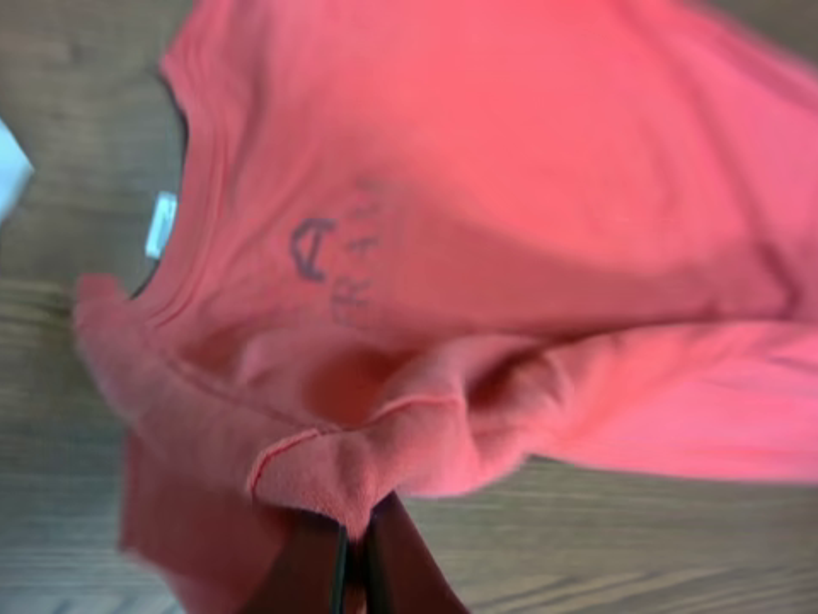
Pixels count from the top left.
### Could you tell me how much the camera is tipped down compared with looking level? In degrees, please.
approximately 66°

